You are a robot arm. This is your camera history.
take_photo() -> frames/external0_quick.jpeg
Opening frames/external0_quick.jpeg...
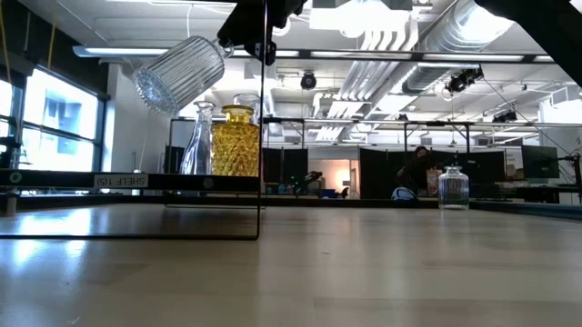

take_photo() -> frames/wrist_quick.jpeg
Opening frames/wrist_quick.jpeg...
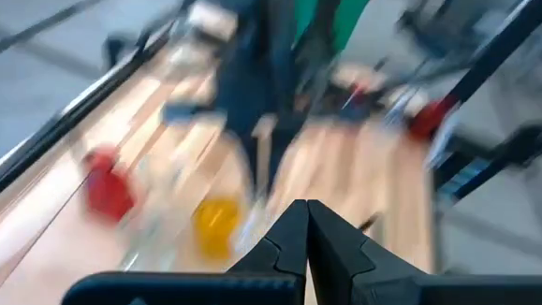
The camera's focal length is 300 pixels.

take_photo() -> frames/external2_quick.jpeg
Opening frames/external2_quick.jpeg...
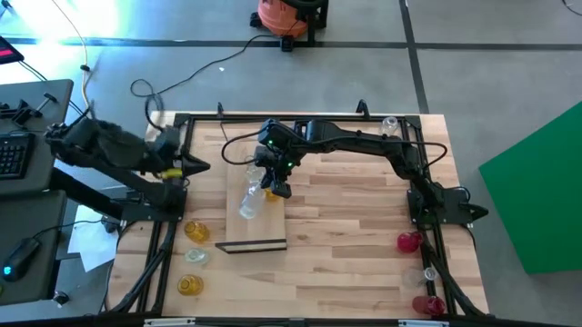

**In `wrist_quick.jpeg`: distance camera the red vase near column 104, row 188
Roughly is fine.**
394 millimetres

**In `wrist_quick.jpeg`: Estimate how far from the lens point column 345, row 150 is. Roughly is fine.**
705 millimetres

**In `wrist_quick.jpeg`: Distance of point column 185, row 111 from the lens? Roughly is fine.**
284 millimetres

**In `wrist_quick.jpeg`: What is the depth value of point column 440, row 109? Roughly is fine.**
711 millimetres

